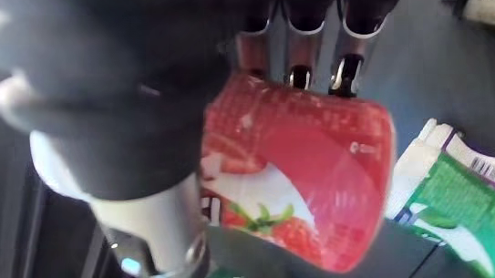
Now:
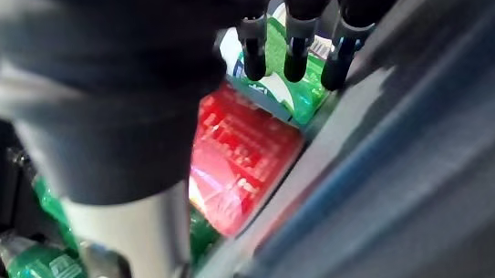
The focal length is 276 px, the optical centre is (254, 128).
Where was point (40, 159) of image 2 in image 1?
on the gripper
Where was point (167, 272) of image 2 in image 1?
on the gripper
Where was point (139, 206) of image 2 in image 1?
on the gripper
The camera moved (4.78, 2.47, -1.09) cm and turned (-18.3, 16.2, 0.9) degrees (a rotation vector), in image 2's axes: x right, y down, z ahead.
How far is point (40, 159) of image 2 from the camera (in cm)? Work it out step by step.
Same point in image 1: it moves with the camera, so can't triangulate
Depth by eye ~ 6.0 cm
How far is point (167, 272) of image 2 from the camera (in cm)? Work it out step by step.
Same point in image 1: it moves with the camera, so can't triangulate
Depth by eye ~ 8.0 cm
